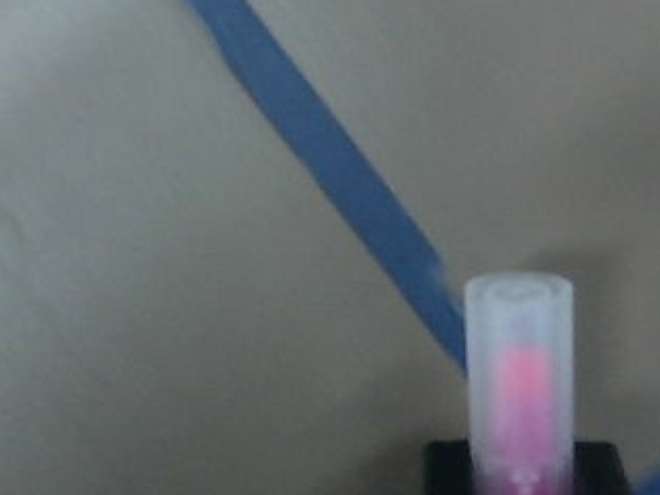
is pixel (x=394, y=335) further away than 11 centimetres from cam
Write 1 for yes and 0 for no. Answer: 1
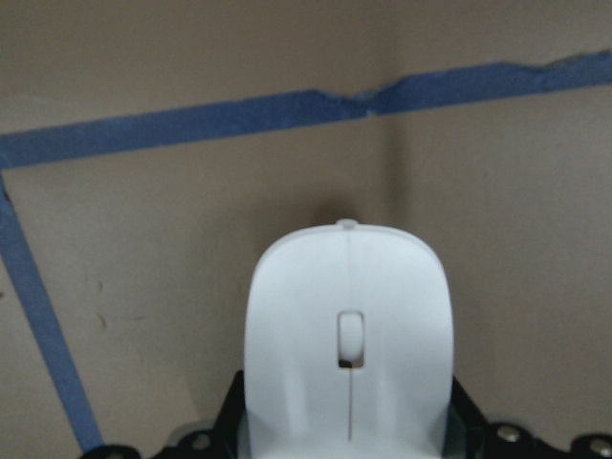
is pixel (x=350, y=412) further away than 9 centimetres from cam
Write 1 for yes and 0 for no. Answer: 1
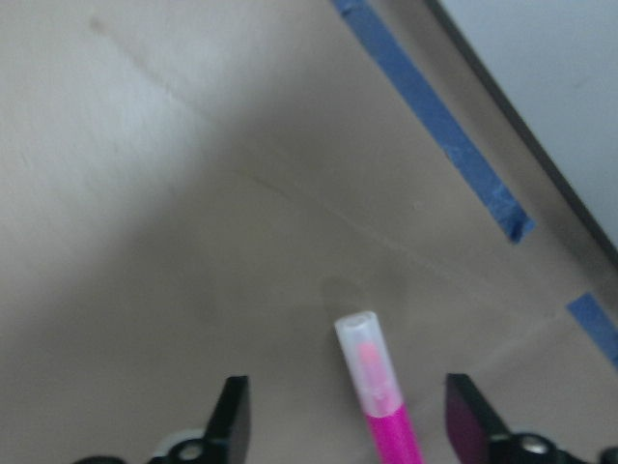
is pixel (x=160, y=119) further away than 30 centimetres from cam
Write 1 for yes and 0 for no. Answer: 0
